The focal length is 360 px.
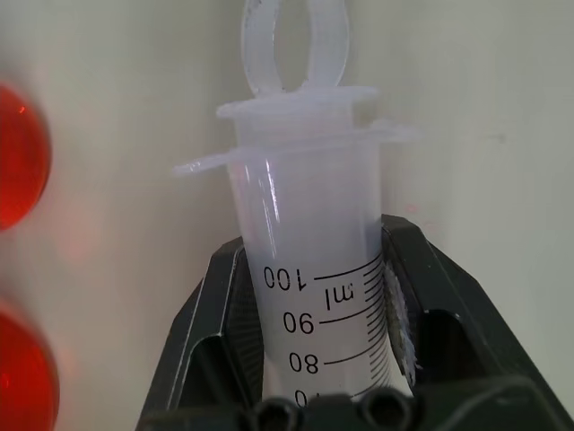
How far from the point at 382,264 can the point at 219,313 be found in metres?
0.04

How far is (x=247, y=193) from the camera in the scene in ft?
0.25

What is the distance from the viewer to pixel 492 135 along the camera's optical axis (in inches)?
3.89

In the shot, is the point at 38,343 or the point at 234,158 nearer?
the point at 234,158

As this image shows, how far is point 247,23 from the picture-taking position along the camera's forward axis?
0.09m

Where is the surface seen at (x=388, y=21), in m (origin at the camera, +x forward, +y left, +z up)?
(0.096, -0.029, 0.053)

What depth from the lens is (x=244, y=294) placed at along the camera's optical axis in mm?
75

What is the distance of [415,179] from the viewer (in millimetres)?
95

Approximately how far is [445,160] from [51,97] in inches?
4.92

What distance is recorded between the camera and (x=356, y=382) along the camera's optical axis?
0.271ft

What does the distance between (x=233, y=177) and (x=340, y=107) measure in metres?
0.03

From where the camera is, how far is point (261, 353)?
0.261 feet

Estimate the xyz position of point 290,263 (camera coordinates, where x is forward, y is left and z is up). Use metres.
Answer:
(0.075, -0.002, -0.010)

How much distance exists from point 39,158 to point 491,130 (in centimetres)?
14.2

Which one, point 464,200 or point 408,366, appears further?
point 464,200

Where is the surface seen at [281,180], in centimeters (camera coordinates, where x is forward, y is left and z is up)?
(7.2, 0.0, 0.7)

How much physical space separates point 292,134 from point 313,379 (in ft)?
0.18

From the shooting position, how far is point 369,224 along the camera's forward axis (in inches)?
3.07

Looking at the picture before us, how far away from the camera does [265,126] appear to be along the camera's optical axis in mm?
74
